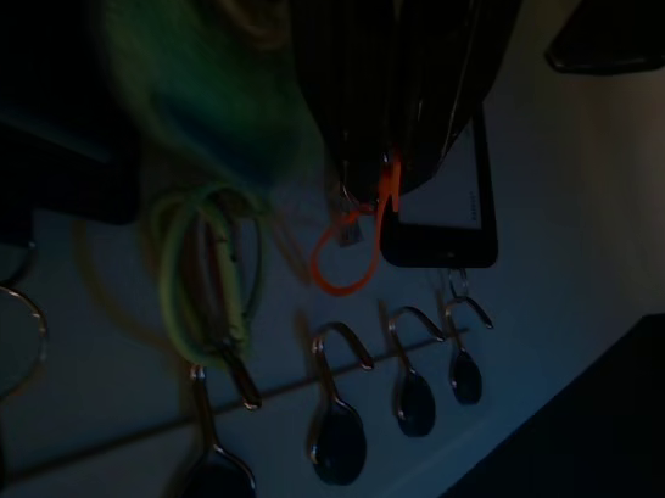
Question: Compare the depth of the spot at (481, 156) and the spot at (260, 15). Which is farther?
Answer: The spot at (481, 156).

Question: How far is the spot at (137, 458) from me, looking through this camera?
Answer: About 3.9 inches.

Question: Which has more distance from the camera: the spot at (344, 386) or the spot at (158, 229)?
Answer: The spot at (344, 386).

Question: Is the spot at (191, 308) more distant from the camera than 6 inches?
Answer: Nope.

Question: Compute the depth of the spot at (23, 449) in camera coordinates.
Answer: About 3.4 inches.

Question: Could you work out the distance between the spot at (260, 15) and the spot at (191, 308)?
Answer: About 2.4 inches.

